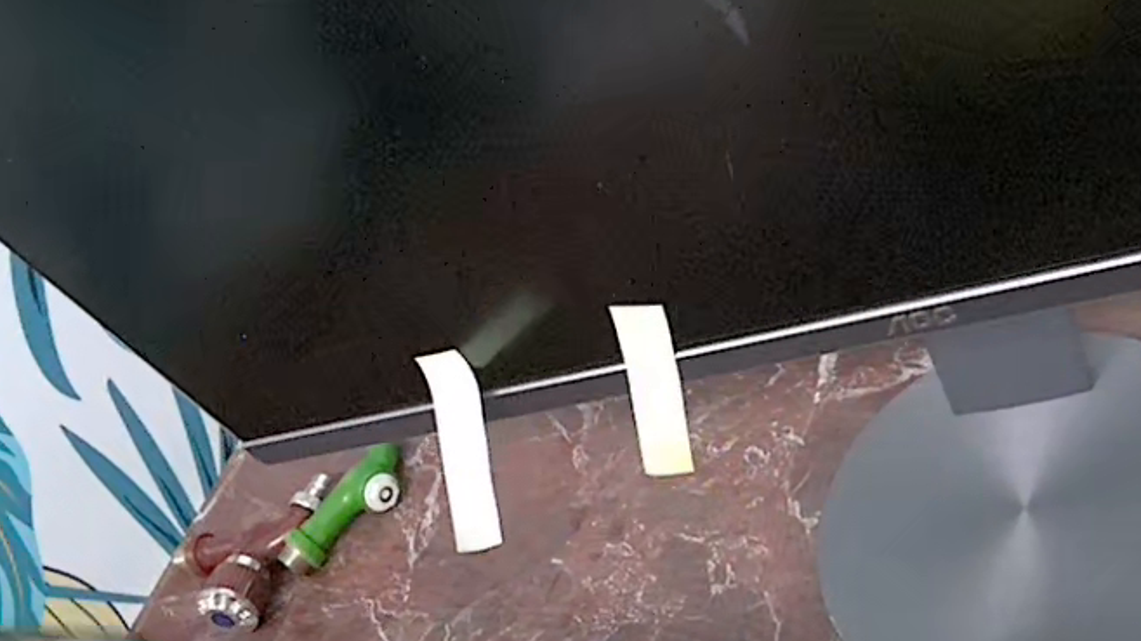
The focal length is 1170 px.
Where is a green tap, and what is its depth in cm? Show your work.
Position in the image: (306, 548)
Edge pixels: (290, 564), (398, 462)
Size in pixels = sqrt((398 - 290)^2 + (564 - 462)^2) = 149 px
Actual size ≈ 9.1 cm
Distance = focal length * actual size / size in pixels = 1170 * 9.1 / 149 = 71.5 cm
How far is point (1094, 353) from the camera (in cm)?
55.3
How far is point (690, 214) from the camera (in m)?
0.370
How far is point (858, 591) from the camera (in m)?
0.545
